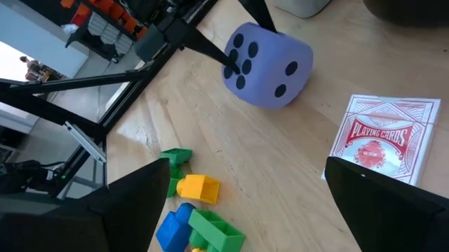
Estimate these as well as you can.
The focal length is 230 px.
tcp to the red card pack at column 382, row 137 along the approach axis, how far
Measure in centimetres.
8.0 centimetres.

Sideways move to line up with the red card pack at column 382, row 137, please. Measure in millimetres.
Right: 123 millimetres.

